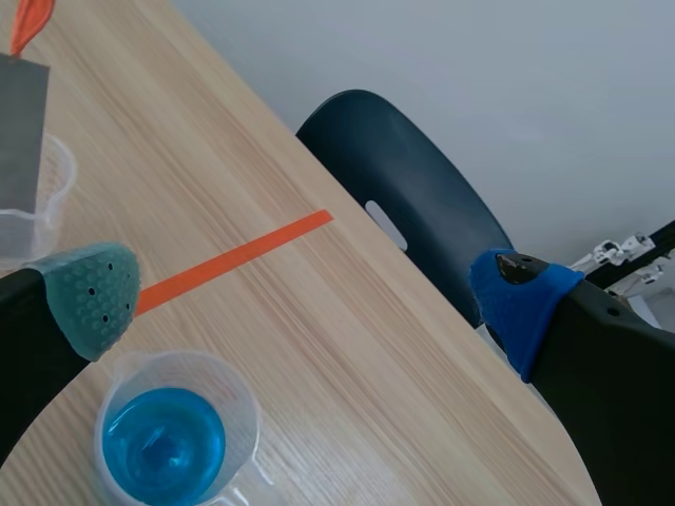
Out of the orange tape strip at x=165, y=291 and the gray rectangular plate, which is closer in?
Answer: gray rectangular plate
